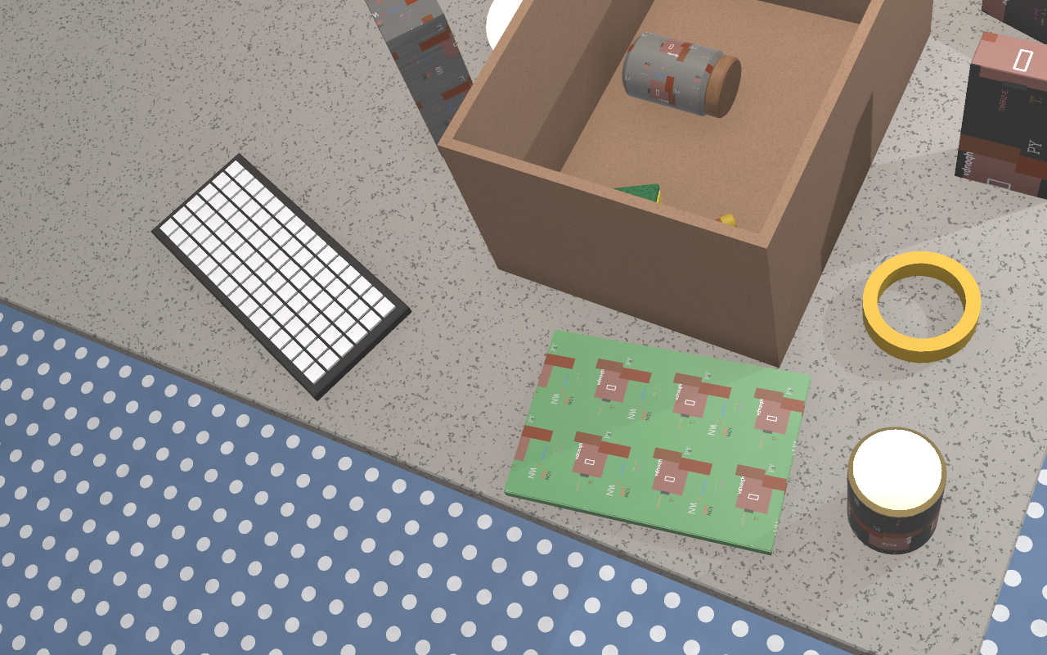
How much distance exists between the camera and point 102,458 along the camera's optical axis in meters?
2.220

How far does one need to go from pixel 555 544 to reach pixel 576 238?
952 millimetres

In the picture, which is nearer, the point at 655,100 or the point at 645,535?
the point at 645,535

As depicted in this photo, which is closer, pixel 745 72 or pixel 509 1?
pixel 745 72

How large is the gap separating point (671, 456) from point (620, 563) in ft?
2.760

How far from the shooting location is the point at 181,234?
4.438ft

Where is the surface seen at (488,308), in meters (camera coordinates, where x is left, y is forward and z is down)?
(0.035, 1.246, -0.019)

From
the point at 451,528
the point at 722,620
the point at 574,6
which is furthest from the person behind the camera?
the point at 451,528

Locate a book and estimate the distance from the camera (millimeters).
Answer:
(661, 440), 1131 millimeters

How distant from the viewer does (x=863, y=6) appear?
127.0 centimetres

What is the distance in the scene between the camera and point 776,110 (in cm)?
127.1

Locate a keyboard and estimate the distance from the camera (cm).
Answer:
(281, 275), 130.3 cm

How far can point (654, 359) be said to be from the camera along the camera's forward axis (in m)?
1.168

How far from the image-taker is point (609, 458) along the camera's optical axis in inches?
44.65

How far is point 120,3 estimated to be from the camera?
1560 millimetres

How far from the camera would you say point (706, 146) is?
127.0cm

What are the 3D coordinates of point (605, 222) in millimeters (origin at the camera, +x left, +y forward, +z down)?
(-69, 1050, -88)

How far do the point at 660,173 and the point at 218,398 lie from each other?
3.952 feet

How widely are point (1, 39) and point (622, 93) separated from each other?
813 millimetres
